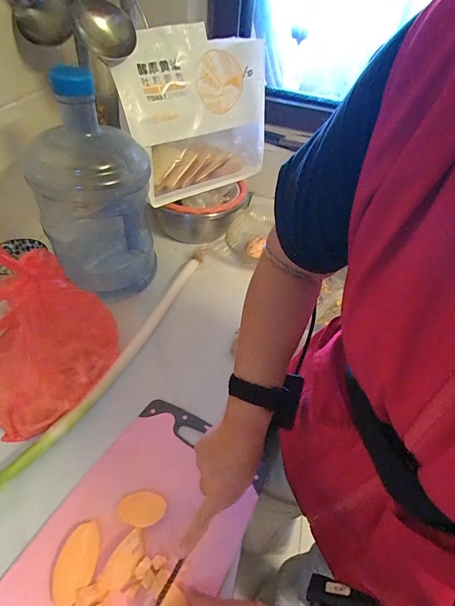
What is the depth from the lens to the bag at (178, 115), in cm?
76.3
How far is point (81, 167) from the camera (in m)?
0.538
